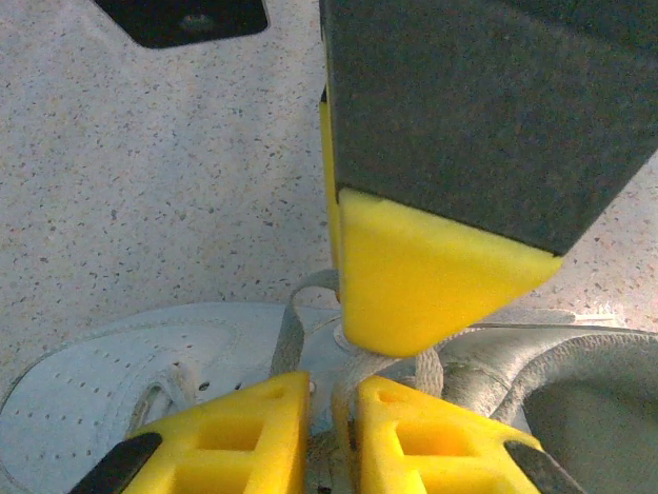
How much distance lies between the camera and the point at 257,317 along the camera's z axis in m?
0.17

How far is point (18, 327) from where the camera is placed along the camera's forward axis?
22.3 cm

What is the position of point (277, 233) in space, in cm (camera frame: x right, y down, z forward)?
(-2.9, -0.8, 23.2)

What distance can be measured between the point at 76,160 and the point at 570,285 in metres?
0.30

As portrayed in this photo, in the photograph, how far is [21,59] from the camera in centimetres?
31.1

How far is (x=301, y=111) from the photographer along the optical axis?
0.872ft

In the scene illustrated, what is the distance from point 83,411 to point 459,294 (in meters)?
0.14

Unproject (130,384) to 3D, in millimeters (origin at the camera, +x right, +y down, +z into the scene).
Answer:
(-68, 47, 139)

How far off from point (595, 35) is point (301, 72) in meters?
0.27

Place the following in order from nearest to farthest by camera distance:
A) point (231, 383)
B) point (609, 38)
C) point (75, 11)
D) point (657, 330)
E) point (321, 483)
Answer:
point (609, 38) → point (321, 483) → point (231, 383) → point (657, 330) → point (75, 11)

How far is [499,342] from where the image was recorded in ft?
0.36

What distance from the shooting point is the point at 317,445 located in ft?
0.32

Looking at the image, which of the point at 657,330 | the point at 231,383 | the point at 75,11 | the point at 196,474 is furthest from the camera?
the point at 75,11

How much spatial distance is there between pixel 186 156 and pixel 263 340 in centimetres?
15.6

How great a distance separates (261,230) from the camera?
234 millimetres

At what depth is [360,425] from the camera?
77 mm

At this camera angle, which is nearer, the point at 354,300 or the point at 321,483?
the point at 354,300

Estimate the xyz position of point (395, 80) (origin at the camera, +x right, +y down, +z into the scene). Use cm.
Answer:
(0.7, -1.9, 4.6)

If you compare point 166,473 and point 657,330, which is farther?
point 657,330

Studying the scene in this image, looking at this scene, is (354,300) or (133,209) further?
(133,209)

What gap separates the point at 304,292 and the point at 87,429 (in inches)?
4.40

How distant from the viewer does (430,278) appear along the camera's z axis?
6.2cm

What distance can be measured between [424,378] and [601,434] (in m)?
0.10
